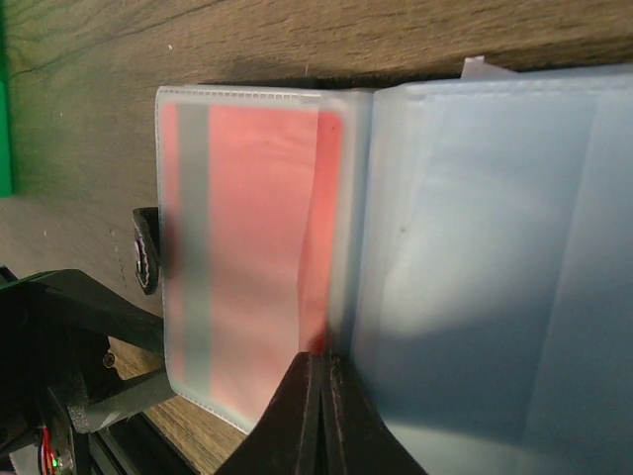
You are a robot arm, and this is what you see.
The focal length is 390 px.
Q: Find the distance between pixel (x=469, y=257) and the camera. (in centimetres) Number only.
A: 6.4
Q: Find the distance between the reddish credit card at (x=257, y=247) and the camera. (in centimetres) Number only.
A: 9.7
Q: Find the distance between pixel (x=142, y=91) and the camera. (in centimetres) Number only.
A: 15.4
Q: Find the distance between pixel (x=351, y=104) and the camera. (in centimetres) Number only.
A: 7.5
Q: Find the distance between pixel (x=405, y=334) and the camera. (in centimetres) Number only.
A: 7.4
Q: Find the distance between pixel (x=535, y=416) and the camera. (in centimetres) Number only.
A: 6.2
